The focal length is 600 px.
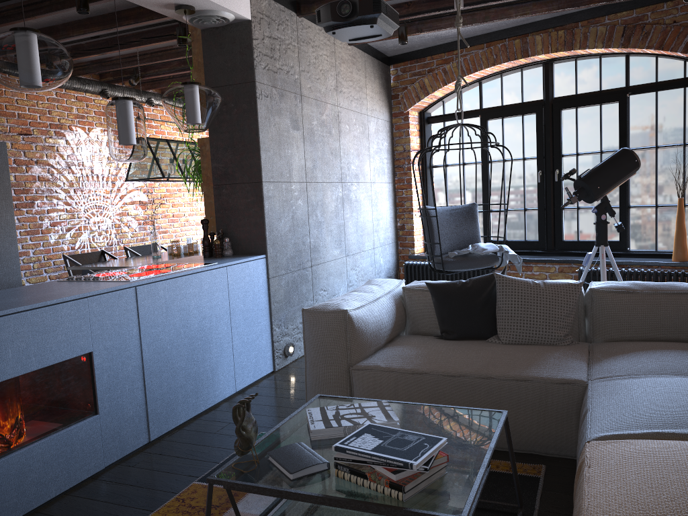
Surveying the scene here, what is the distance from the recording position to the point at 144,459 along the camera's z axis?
287 centimetres

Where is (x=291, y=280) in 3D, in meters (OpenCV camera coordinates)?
(-0.39, 0.14, 4.45)

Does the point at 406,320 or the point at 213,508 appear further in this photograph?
the point at 406,320

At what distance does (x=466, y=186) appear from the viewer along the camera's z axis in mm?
43407

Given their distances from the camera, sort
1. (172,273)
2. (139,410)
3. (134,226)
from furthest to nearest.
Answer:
(134,226)
(172,273)
(139,410)

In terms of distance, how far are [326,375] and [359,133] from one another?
329 cm

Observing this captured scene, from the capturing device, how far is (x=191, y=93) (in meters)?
3.53

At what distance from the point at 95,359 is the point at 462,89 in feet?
16.1

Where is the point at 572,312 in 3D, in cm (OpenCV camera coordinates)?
(120, 27, 313)

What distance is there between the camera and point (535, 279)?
19.2 feet

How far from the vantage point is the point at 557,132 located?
5794 mm

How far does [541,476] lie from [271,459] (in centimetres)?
125

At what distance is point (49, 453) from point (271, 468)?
1248 mm

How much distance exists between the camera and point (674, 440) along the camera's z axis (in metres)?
1.87

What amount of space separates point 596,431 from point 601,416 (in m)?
0.13

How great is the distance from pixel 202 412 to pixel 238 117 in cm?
197

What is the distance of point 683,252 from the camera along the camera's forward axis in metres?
4.99

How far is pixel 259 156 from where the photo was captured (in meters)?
4.07

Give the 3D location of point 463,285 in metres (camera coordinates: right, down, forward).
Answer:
(0.66, 0.13, 3.32)

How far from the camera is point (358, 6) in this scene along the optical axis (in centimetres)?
333

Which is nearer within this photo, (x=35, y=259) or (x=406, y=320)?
(x=406, y=320)

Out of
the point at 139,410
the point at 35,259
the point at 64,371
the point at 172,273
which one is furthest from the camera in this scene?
the point at 35,259

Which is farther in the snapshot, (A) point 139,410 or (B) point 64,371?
(A) point 139,410
